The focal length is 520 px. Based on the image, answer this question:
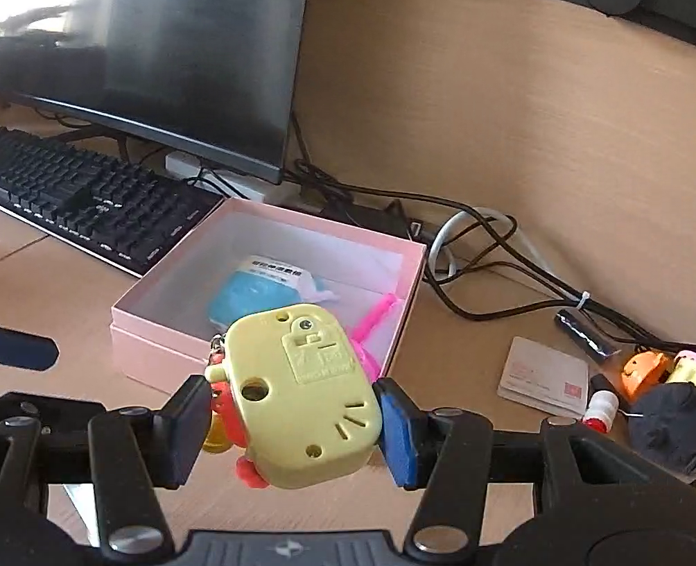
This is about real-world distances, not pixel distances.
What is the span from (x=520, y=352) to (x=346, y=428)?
0.360 metres

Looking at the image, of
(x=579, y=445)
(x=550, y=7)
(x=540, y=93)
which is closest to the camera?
(x=579, y=445)

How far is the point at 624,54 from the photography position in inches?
15.11

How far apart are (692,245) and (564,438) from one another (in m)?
0.455

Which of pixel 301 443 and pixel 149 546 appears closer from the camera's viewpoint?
pixel 149 546

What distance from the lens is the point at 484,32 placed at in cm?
44.4

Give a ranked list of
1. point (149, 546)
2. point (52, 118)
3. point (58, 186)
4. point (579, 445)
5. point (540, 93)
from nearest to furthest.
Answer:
point (149, 546) → point (579, 445) → point (540, 93) → point (58, 186) → point (52, 118)

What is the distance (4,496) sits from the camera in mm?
55

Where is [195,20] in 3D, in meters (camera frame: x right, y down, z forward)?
(-0.148, -0.263, 0.453)

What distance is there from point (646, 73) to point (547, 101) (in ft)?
0.341

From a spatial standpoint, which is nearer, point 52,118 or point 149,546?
point 149,546

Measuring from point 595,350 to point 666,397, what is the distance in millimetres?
116

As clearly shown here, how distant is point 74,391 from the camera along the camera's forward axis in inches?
14.06

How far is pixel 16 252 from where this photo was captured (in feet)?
1.597

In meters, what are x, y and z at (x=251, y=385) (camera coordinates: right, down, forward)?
(-0.025, 0.027, 0.132)

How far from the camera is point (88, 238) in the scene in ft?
1.612

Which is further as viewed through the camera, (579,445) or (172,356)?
(172,356)

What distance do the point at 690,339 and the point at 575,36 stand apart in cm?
32.3

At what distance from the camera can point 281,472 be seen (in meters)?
0.119

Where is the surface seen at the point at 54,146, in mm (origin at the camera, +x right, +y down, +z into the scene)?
(-389, -183, 592)

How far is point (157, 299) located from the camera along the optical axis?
0.396m

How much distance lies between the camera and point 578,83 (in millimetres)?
420

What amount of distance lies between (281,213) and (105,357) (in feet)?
0.686
